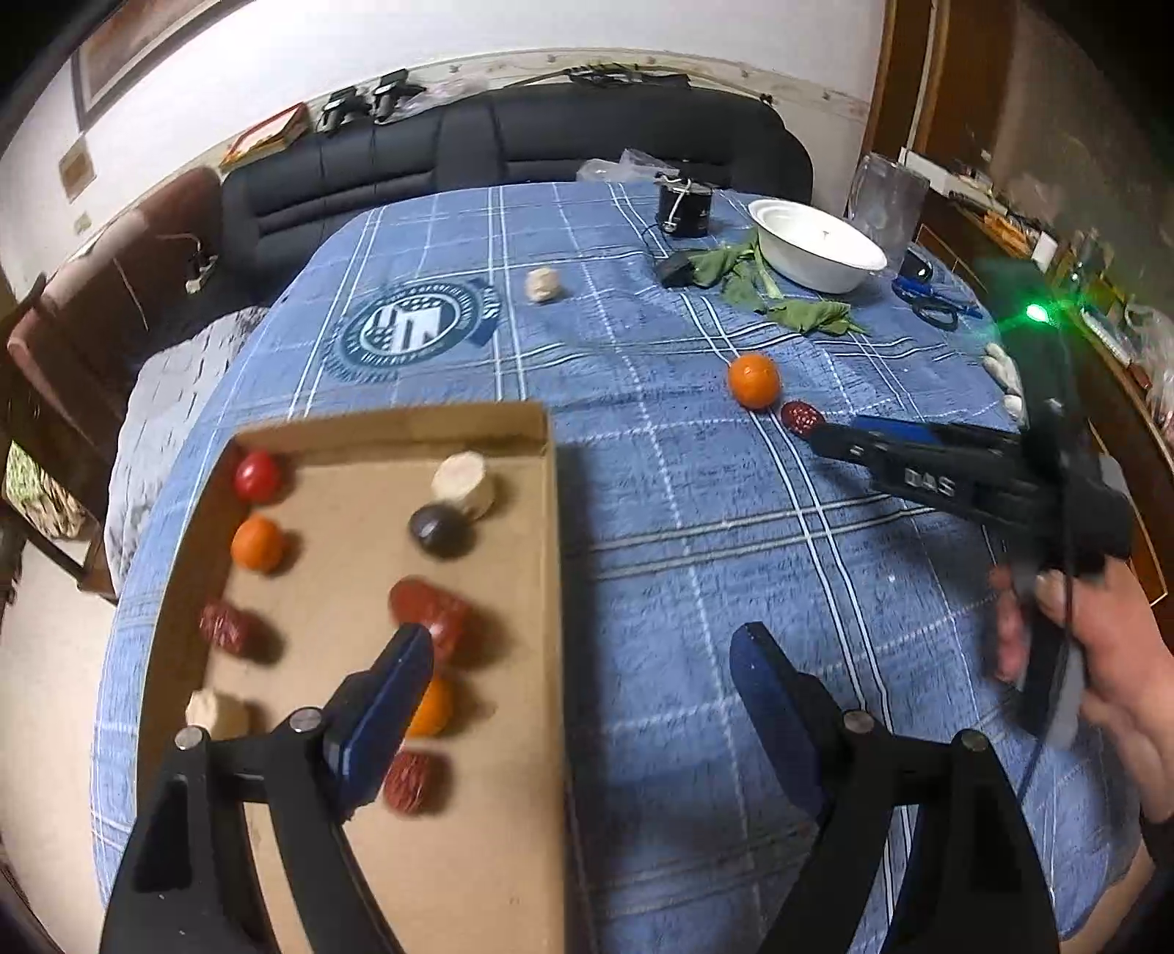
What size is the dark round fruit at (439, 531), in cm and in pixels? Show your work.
Physical size ~ 2.5 cm
Edges: (423, 549), (460, 511)
Apparent size = sqrt((460 - 423)**2 + (549 - 511)**2) = 53 px
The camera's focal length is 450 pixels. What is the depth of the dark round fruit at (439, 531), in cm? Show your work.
Distance = focal length * physical size / apparent size = 450 * 2.5 / 53 = 21.2 cm
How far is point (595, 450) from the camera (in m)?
0.248
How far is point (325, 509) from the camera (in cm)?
22.4
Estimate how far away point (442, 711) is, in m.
0.153
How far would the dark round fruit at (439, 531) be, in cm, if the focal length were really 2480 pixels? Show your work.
Distance = focal length * physical size / apparent size = 2480 * 2.5 / 53 = 117.0 cm
